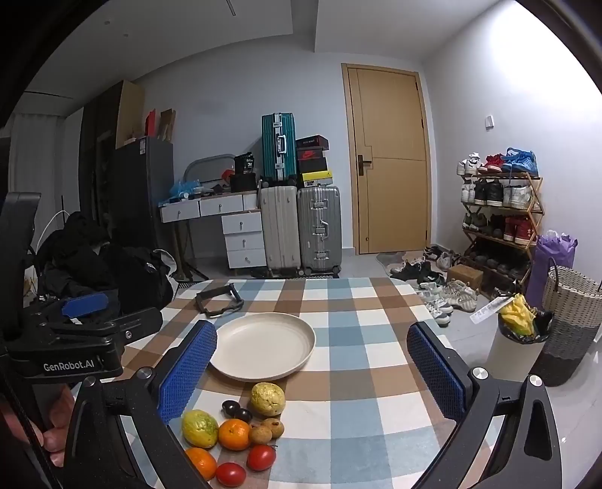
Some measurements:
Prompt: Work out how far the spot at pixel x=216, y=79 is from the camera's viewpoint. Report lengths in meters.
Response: 1.975 m.

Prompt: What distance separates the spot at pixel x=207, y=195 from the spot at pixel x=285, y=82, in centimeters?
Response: 156.9 cm.

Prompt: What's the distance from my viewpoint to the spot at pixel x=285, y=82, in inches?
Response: 80.5 in.

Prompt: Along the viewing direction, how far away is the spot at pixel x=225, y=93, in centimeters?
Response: 204.5 cm.

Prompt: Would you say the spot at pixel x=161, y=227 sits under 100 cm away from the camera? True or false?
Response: False.

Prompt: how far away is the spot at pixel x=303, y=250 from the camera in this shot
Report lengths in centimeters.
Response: 201.7 cm.

